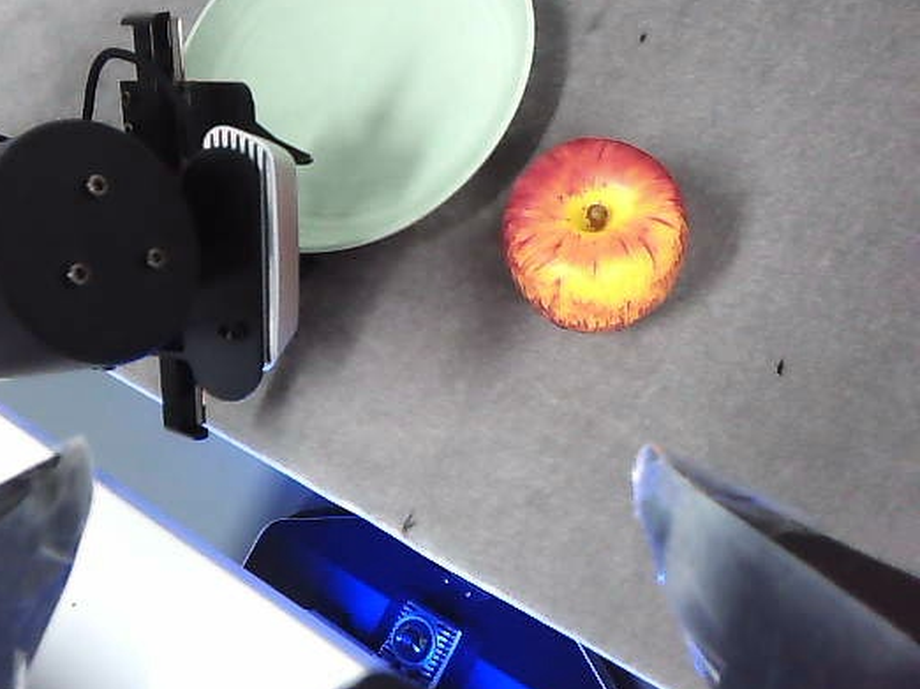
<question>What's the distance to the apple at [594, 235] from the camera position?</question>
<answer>I'd estimate 11.3 inches.</answer>
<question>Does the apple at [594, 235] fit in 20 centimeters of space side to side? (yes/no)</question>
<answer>Yes</answer>
